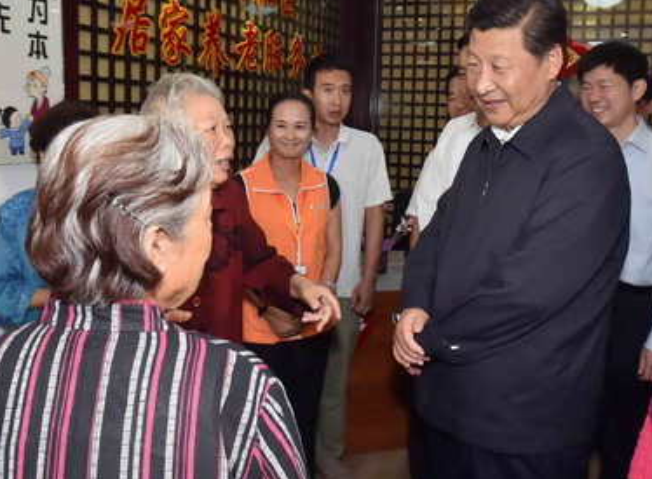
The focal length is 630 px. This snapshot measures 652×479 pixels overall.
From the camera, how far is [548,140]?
1.38 metres

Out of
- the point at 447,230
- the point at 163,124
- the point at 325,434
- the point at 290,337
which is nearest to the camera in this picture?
the point at 163,124

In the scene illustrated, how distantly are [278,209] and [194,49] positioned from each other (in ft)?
4.09

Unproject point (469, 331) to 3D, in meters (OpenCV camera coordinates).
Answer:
(0.31, 0.20, 1.34)

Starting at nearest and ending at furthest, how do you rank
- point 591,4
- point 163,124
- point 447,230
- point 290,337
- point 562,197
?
1. point 163,124
2. point 562,197
3. point 447,230
4. point 290,337
5. point 591,4

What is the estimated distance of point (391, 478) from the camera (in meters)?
2.78

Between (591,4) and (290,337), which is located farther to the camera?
(591,4)

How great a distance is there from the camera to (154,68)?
111 inches

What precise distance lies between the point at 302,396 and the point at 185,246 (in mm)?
1500

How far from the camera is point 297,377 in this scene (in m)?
2.19

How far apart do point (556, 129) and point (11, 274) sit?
151cm

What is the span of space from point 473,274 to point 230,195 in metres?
0.73

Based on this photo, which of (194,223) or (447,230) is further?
(447,230)

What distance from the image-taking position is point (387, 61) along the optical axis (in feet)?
15.3

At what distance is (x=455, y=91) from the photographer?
3.17 m

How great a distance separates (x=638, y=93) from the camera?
218 centimetres

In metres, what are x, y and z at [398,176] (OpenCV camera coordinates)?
(0.56, -0.48, 4.79)

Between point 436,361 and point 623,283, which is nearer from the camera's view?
point 436,361

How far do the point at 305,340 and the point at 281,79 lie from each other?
6.98ft

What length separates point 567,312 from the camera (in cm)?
134

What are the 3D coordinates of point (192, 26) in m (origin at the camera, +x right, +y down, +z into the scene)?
(-0.62, -1.00, 3.01)

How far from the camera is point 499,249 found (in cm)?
137

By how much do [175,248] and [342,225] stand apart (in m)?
1.86
